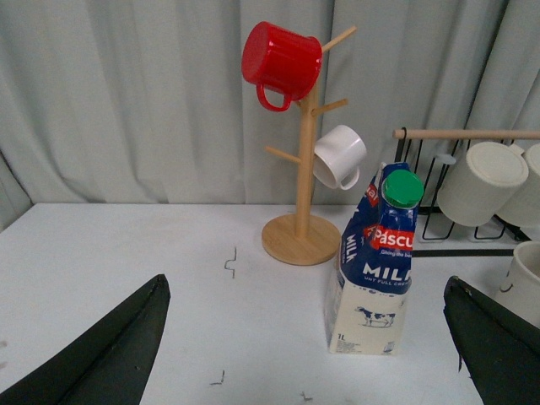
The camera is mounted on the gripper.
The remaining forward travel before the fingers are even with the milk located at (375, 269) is 15.2 cm.
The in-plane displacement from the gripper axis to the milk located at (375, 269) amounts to 8.5 cm right and 12.6 cm down.
